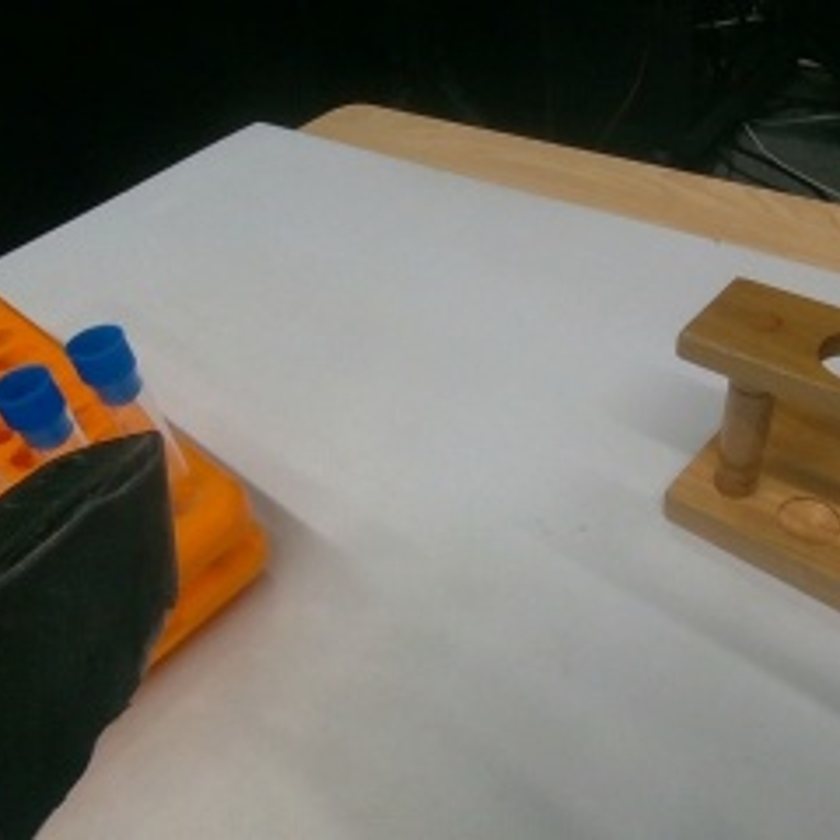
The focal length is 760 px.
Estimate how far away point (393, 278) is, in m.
0.42
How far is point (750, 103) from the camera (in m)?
1.85
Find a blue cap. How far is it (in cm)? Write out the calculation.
Pixel: (96, 348)
Endpoints: (89, 329), (125, 401)
Size in the image = sqrt((125 - 89)^2 + (401 - 329)^2) = 80 px
Physical size ≈ 2.2 cm
Distance = focal length * physical size / size in the image = 760 * 2.2 / 80 = 20.9 cm
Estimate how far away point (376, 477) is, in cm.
31.3
